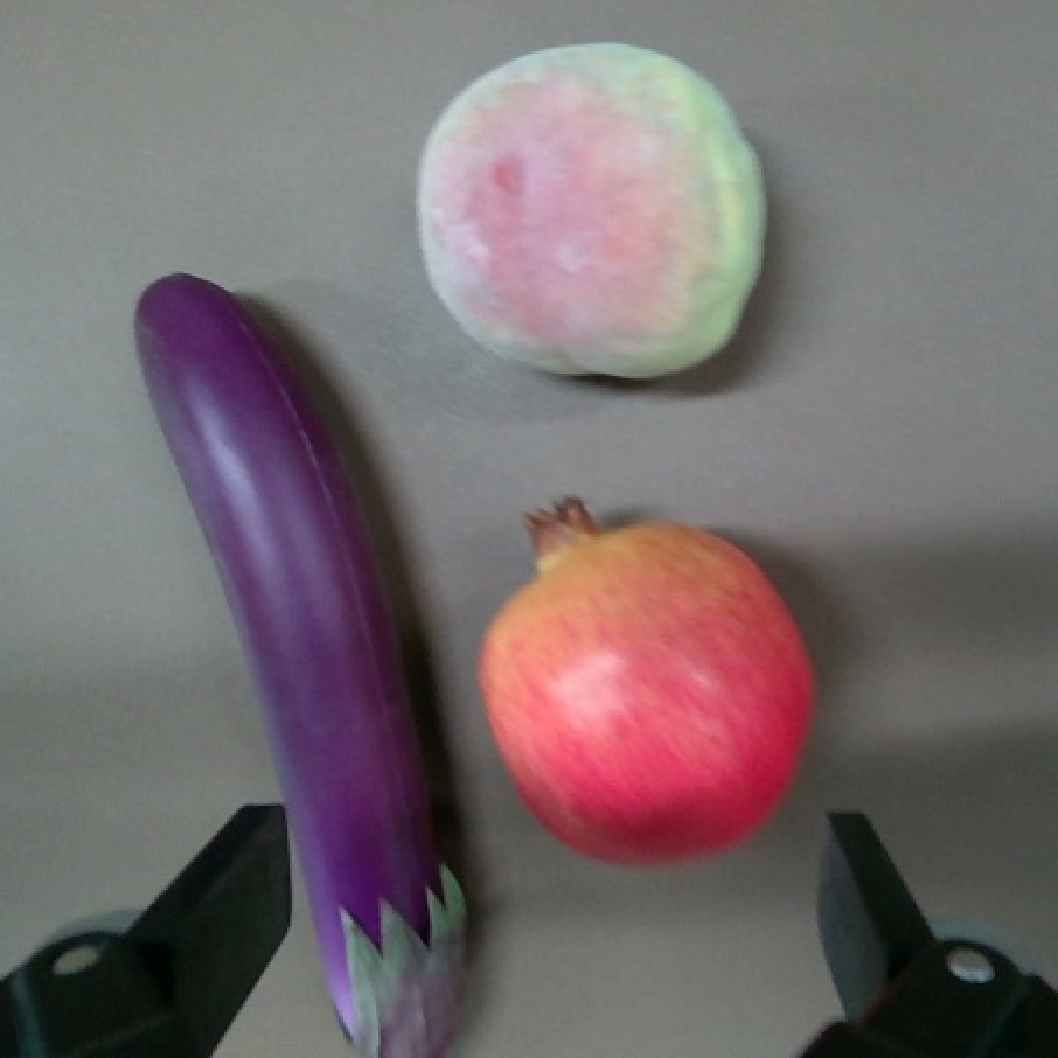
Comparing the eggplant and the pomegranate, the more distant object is the eggplant.
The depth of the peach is 0.178 m.
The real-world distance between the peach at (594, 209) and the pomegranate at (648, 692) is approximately 0.096 m.
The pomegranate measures 0.072 m across.
